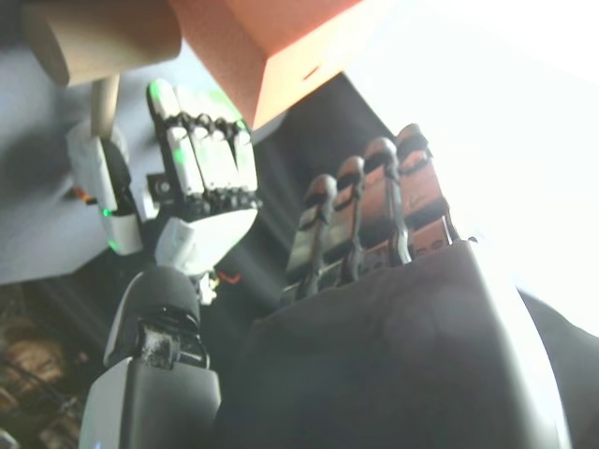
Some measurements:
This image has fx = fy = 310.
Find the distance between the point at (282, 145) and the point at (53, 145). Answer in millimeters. 642 millimeters.
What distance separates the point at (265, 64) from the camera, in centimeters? 14.4 centimeters.
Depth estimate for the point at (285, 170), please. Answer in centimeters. 89.9 centimeters.
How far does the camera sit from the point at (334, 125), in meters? 0.759 meters.
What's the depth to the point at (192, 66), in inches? 12.0 inches.
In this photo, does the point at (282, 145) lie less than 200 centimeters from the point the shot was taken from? Yes.
